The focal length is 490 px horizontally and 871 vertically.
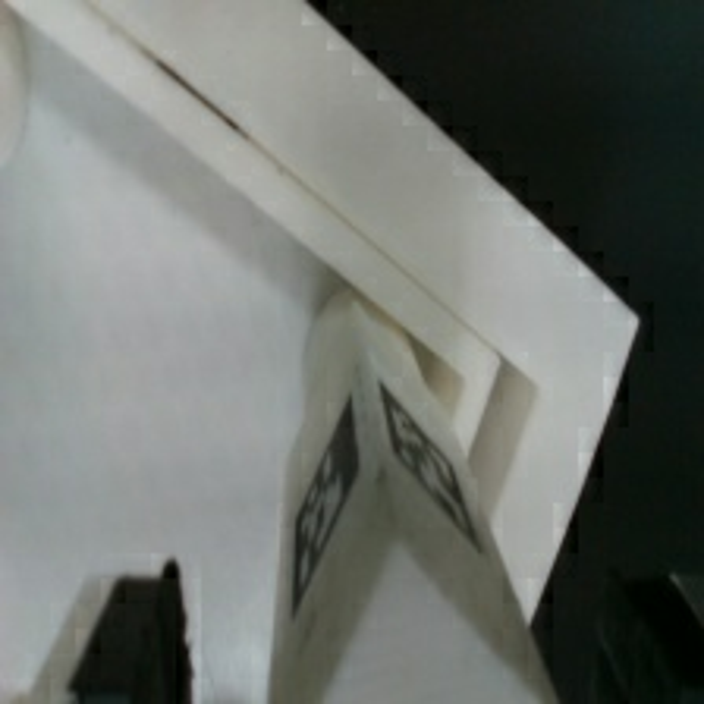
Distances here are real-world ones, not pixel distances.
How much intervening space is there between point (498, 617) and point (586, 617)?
0.129 metres

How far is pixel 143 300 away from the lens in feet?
0.480

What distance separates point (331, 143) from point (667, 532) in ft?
0.480

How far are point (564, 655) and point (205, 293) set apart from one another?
145 mm

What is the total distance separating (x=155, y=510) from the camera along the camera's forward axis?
0.519 feet

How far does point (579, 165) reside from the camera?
0.152m

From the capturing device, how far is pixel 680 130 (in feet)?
0.500

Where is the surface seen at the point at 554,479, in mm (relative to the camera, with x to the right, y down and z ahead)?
(54, 20, 135)

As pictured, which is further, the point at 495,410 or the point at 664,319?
the point at 664,319

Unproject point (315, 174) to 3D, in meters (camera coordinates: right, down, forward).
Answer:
(-0.010, -0.023, 0.117)

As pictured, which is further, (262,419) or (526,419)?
(262,419)

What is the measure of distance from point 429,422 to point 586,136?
0.080 meters

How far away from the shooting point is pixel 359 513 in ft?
0.245

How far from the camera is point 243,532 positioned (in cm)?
16.2

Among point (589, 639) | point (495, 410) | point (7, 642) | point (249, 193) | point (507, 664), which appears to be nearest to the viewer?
point (507, 664)

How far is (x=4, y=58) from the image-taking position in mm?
127

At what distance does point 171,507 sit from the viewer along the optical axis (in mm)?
158

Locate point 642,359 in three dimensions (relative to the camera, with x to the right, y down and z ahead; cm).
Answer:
(9.4, 0.2, 16.4)

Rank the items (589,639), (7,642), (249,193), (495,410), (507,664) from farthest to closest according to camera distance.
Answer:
(589,639) → (7,642) → (495,410) → (249,193) → (507,664)

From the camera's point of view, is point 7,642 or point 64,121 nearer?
point 64,121

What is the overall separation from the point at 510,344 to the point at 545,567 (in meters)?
0.039

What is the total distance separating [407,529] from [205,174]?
100 millimetres

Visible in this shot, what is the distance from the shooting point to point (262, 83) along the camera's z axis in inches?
4.43
